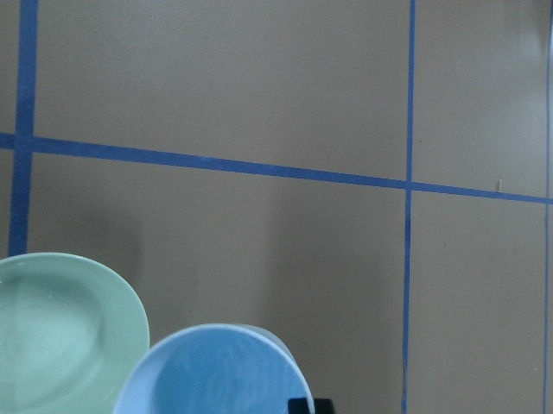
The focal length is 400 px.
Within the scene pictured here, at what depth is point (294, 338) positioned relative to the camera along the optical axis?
1.237 ft

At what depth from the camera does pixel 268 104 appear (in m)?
0.363

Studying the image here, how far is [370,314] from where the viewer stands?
440 mm

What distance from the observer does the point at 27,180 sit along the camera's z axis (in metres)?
0.253

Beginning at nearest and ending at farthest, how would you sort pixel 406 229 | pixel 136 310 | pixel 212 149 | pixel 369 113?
1. pixel 136 310
2. pixel 212 149
3. pixel 369 113
4. pixel 406 229

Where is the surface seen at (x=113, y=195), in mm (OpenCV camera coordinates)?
(-116, -7, 283)

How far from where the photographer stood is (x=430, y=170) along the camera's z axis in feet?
1.678

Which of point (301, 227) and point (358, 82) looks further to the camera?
point (358, 82)

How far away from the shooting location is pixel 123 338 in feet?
0.861

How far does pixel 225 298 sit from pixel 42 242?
14.4 centimetres

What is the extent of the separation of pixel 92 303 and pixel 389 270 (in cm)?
31.8

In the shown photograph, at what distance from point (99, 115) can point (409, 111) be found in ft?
1.171

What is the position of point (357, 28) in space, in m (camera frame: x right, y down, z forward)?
(0.088, -0.193, 0.434)

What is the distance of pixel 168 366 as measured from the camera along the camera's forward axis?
0.198 metres

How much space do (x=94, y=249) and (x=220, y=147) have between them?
126 millimetres

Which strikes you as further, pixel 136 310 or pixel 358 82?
pixel 358 82

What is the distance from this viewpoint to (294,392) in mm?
207

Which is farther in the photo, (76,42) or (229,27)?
(229,27)

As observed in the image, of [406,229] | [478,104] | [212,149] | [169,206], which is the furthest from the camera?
[478,104]

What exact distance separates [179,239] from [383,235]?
0.802 feet

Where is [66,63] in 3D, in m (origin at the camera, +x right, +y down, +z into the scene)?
(-0.141, -0.096, 0.267)

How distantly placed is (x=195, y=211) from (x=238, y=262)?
5.9 centimetres

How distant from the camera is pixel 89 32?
0.903 ft
